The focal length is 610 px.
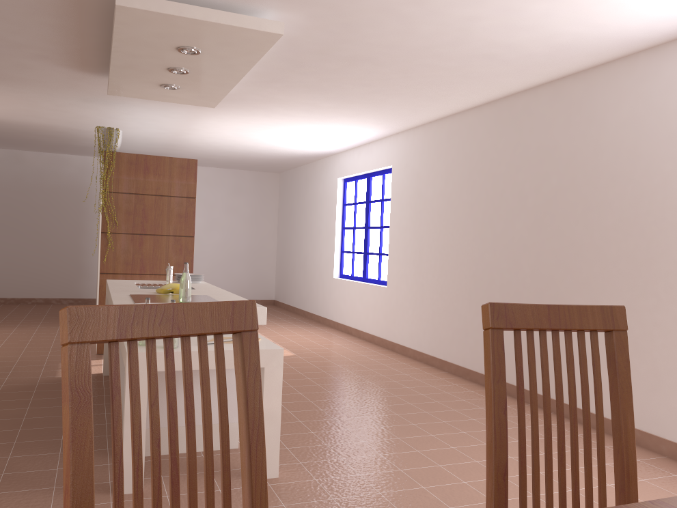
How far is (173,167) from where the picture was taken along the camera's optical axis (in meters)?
6.18

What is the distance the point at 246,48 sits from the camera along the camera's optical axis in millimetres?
3741

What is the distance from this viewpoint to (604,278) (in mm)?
4087

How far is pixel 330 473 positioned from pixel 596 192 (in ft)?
8.62

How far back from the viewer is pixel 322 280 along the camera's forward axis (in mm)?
9121

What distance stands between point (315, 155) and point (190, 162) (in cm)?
303

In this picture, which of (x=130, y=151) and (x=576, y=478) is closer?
(x=576, y=478)

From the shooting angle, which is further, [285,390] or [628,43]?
[285,390]

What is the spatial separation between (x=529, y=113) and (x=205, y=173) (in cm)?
725

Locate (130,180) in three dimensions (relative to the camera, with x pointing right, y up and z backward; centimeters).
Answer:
(-207, 73, -602)

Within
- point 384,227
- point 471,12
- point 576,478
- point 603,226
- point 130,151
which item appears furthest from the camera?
point 130,151

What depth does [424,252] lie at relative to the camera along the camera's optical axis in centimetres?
634

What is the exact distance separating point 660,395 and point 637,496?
8.95ft

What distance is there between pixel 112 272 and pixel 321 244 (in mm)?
3808

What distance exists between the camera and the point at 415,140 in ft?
21.7

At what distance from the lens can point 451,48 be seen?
157 inches

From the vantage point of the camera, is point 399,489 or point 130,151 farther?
point 130,151

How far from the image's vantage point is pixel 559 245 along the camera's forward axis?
4.50 m

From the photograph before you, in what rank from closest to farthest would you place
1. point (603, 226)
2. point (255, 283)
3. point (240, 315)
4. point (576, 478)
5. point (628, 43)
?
point (240, 315), point (576, 478), point (628, 43), point (603, 226), point (255, 283)

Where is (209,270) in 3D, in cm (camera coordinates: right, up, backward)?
(-235, -29, -1103)

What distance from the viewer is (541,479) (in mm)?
3136

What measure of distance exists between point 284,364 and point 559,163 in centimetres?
310

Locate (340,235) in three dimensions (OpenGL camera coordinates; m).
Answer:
(0.03, 0.26, -8.74)
